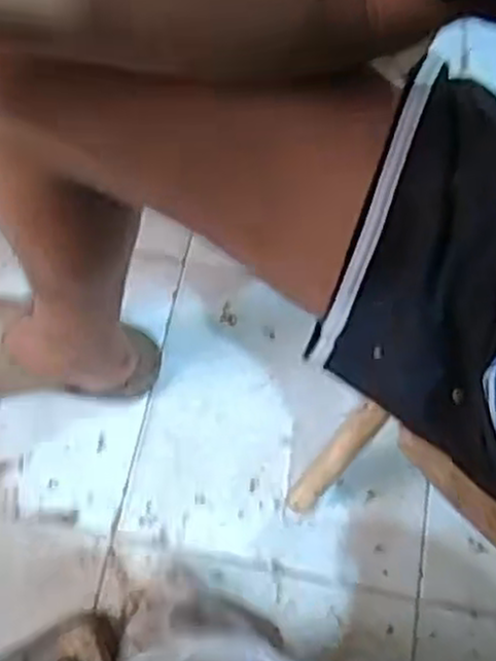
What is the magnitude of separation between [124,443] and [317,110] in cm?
51.5

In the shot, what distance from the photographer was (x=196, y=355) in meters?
0.86

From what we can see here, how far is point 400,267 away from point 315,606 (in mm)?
464

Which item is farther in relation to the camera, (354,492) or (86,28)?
(354,492)

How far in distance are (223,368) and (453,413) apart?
0.42 meters

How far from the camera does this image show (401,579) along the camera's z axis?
0.80 metres

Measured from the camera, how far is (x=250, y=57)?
35.3 centimetres

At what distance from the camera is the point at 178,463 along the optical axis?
2.714 ft

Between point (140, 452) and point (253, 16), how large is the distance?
565mm

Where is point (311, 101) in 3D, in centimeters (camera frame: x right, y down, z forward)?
(3.2, -11.7, 38.9)

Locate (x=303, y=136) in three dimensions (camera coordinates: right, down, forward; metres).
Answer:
(0.029, -0.102, 0.403)

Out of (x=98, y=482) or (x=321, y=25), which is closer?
(x=321, y=25)

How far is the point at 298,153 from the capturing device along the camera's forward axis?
1.350 feet

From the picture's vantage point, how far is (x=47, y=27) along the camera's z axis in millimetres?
303

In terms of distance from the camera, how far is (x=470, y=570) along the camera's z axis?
80.3 centimetres

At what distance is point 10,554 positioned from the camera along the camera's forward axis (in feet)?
2.58

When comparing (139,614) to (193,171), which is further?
(139,614)

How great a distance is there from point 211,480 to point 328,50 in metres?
0.54

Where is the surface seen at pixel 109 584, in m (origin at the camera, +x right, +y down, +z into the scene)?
(-0.130, 0.235, 0.783)

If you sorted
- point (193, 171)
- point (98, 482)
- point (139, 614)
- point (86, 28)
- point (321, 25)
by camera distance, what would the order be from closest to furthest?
point (86, 28)
point (321, 25)
point (193, 171)
point (139, 614)
point (98, 482)

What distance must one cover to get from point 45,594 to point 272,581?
8.35 inches

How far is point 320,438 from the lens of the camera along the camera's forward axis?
844 mm

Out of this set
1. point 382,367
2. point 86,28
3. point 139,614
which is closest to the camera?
point 86,28
